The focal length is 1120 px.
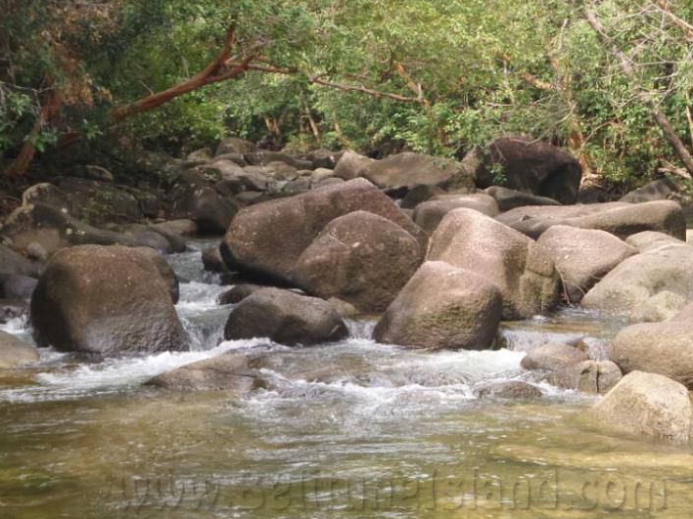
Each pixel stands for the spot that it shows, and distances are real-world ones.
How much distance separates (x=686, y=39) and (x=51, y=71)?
8.78 m

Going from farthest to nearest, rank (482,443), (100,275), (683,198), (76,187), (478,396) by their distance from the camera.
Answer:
(683,198)
(76,187)
(100,275)
(478,396)
(482,443)

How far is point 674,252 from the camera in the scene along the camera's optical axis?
13.9m

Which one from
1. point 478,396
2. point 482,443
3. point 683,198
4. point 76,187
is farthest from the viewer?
point 683,198

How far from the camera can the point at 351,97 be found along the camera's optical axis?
2866 centimetres

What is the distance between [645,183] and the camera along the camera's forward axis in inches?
1048

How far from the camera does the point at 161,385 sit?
9.87m

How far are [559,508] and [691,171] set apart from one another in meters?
18.8

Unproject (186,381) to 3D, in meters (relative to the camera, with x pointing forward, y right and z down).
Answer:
(9.88, -1.40, 1.08)

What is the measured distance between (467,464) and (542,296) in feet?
19.9

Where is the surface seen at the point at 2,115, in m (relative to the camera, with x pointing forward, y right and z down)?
(12.31, -3.72, -1.56)

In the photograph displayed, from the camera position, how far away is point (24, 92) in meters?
16.0

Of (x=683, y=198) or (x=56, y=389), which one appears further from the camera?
(x=683, y=198)

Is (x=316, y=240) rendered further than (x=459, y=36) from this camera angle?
No

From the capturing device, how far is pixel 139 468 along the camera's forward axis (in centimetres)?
746

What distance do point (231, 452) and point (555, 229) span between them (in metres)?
8.29

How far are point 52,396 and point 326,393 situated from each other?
7.64 feet

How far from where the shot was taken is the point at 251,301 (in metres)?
11.9

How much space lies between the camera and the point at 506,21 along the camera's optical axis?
21.2m

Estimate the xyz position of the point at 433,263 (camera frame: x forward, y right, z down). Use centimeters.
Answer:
(1175, 91, 4)

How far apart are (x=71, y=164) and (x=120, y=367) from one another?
35.3ft

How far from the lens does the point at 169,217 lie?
2063 centimetres
